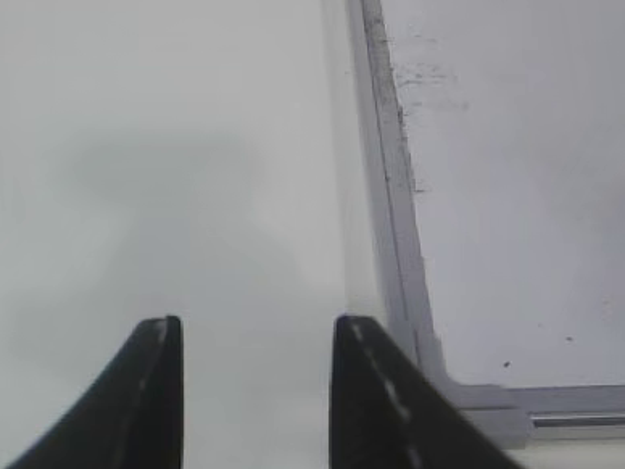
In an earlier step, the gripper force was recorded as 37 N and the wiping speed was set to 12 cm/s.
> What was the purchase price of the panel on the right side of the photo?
The purchase price of the panel cannot be determined from the photo.
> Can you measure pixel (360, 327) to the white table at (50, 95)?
around 14.0 inches
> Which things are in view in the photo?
The photo shows a glossy white surface, a white panel with a grey frame and dark marks, and black gripper fingers.
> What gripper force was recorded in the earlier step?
The recorded gripper force was 37 N.
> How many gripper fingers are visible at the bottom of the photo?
Two gripper fingers are visible.
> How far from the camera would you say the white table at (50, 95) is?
around 16.6 inches
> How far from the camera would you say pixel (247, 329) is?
around 13.5 inches
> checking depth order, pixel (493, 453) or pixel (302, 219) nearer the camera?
pixel (493, 453)
